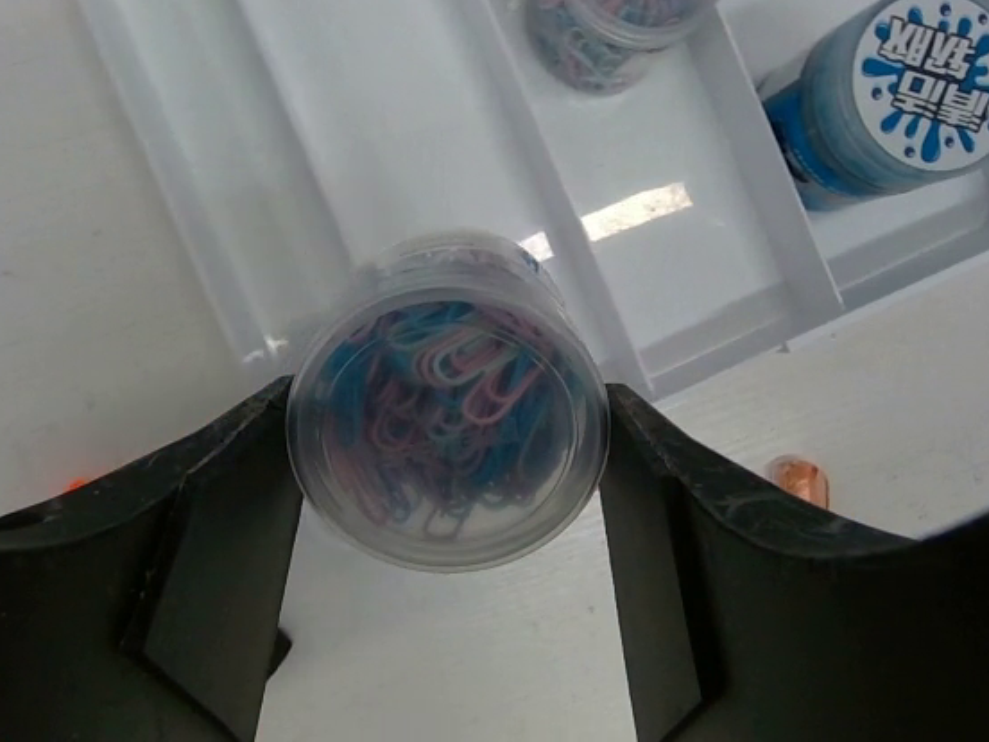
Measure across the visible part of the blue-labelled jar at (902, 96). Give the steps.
Physical span ≈ 6.0 cm
Edges: (867, 9), (937, 181)
Span in the image = √((937 − 867)² + (181 − 9)²) = 186 px
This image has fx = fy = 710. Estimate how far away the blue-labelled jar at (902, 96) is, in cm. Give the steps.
Depth = focal length × physical span ÷ span in the image = 710 × 6.0 ÷ 186 = 22.9 cm
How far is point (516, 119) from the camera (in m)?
0.281
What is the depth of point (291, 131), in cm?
27.4
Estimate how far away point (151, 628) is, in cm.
7.8
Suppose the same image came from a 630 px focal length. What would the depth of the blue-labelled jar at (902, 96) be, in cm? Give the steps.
Depth = focal length × physical span ÷ span in the image = 630 × 6.0 ÷ 186 = 20.3 cm
